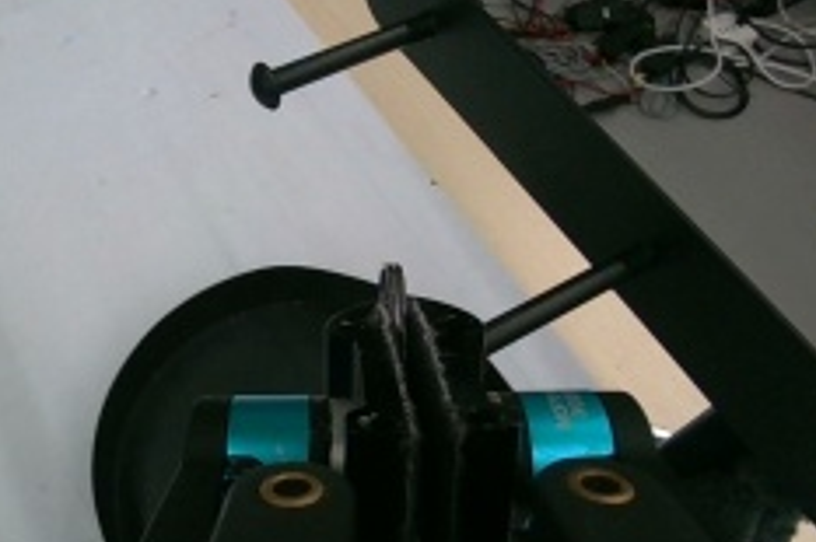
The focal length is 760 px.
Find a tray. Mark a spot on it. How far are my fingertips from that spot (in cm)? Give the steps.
Where the fingertips would meet: pixel (378, 382), depth ≈ 11.2 cm
Tray: pixel (148, 393), depth ≈ 31.3 cm
Forward = object depth - fingertip depth = 31.3 - 11.2 = 20.1 cm
Right of the fingertips ≈ -7.8 cm
Down from the fingertips ≈ 1.6 cm
Distance = √(forward² + right² + down²) = √(20.1² + (-7.8)² + 1.6²) = 21.6 cm
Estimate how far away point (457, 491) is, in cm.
8.2
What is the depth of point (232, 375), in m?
0.319
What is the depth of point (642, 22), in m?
1.332
